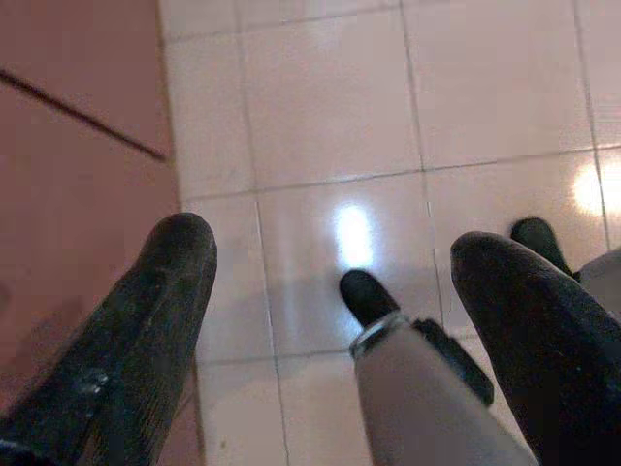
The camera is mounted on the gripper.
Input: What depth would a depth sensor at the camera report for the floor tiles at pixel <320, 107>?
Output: 660mm
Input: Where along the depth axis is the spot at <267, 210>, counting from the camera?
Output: 662mm
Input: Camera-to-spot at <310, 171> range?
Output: 659mm
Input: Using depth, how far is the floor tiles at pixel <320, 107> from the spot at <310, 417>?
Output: 525mm
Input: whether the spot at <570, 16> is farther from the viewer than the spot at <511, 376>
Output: Yes
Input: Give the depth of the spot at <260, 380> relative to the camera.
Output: 659mm
